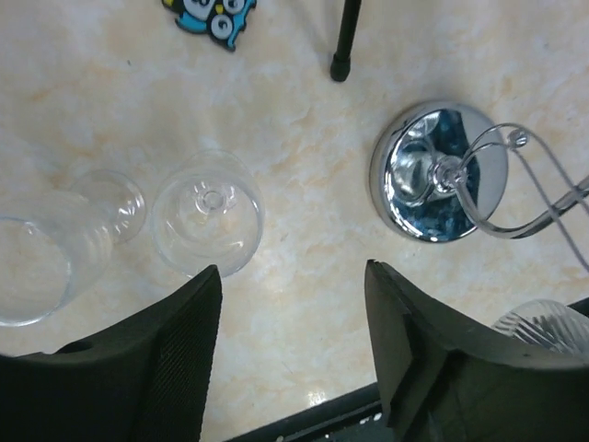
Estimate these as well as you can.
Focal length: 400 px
<question>How far into the scene is the point at x=225, y=64, counting from the camera, in mm? No need to be exact. Leave out the unit.</question>
<answer>358</answer>
<question>Distance, the point at x=98, y=175 to the point at x=225, y=64, in mm? No need to be exact. Leave out the unit.</question>
<answer>152</answer>
<question>Estimate depth: the point at x=137, y=297. Answer in mm. No need to be exact. Leave out the unit.</question>
<answer>389</answer>
<question>i need the depth for the point at x=113, y=177
Answer in mm. No need to be exact. Leave out the unit.</question>
<answer>362</answer>
